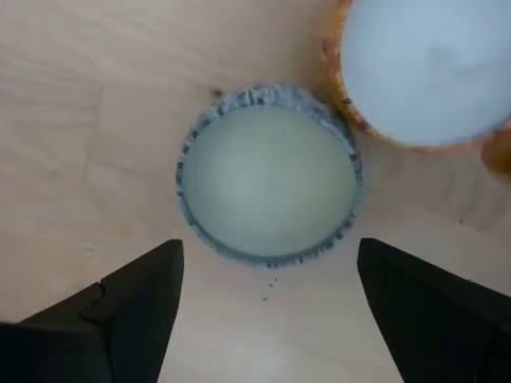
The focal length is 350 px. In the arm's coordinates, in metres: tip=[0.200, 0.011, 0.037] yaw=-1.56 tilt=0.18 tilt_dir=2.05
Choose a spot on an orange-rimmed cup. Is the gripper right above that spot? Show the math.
Orange-rimmed cup: pixel (448, 65)
Spot straight below the gripper: (273, 230)
Offset right in the picture ≈ 0.044 m
Offset up in the picture ≈ 0.056 m
Picture right, in the arm's axes = (cos(yaw), sin(yaw)) = (cos(-1.56), sin(-1.56)) = (0.011, -1.000)
Picture up, in the arm's axes = (-sin(yaw), cos(yaw)) = (1.000, 0.011)
Move = offset right × picture right + offset up × picture up = 0.044 × (0.011, -1.000) + 0.056 × (1.000, 0.011) = (0.056, -0.043) m
Goal = tip + move = (0.200, 0.011) + (0.056, -0.043) = (0.256, -0.032) m
Length of the move = √(0.056² + (-0.043)²) = 0.071 m
Lined up (within 0.02 m)? 0.071 ≥ 0.02, so no
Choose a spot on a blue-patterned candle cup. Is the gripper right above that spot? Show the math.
Blue-patterned candle cup: pixel (269, 175)
Spot straight below the gripper: (273, 230)
Offset right in the picture ≈ -0.002 m
Offset up in the picture ≈ 0.021 m
Picture right, in the arm's axes = (cos(yaw), sin(yaw)) = (cos(-1.56), sin(-1.56)) = (0.011, -1.000)
Picture up, in the arm's axes = (-sin(yaw), cos(yaw)) = (1.000, 0.011)
Move = offset right × picture right + offset up × picture up = -0.002 × (0.011, -1.000) + 0.021 × (1.000, 0.011) = (0.021, 0.002) m
Goal = tip + move = (0.200, 0.011) + (0.021, 0.002) = (0.221, 0.013) m
Length of the move = √(0.021² + 0.002²) = 0.021 m
Lined up (within 0.02 m)? 0.021 ≥ 0.02, so no
